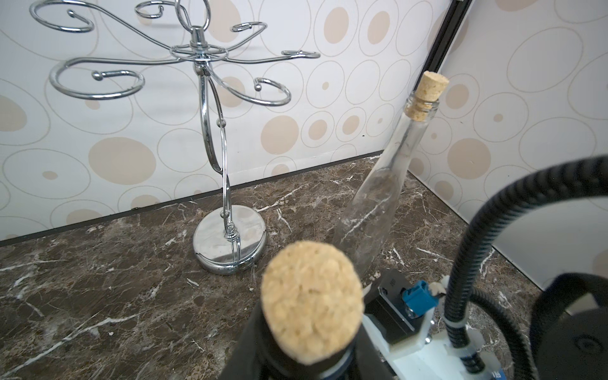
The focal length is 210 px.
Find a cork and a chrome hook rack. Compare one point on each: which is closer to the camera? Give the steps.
Cork: pixel (311, 284), depth ≈ 6.8 cm
Chrome hook rack: pixel (229, 242), depth ≈ 41.1 cm
Depths: 6.8 < 41.1
Closer: cork
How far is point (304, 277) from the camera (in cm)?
6.9
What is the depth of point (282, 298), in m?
0.066
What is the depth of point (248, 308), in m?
0.355
